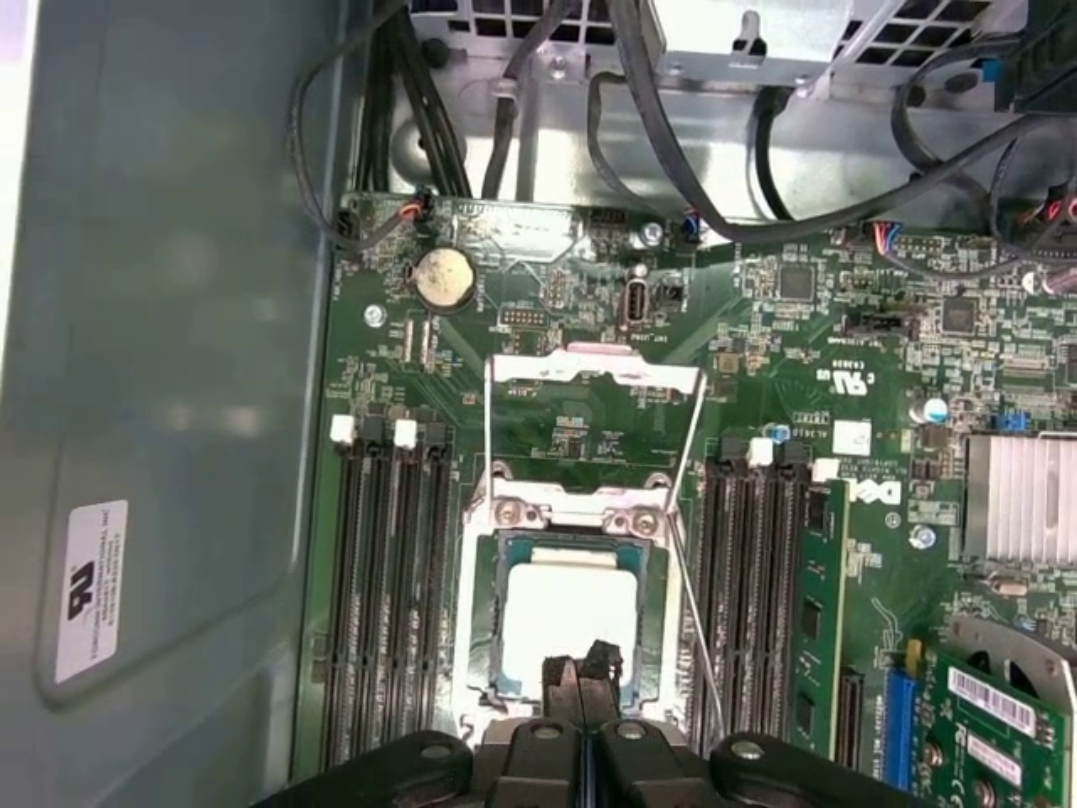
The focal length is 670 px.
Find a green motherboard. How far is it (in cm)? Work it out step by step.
Location: (569, 391)
Edge pixels: (315, 487), (968, 504)
Apparent size = √((968 − 315)² + (504 − 487)²) = 653 px
Physical size ≈ 22.9 cm
Distance = focal length × physical size ÷ apparent size = 670 × 22.9 ÷ 653 = 23.5 cm
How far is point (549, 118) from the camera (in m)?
0.251
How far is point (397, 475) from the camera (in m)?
0.227
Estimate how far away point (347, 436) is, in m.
0.214
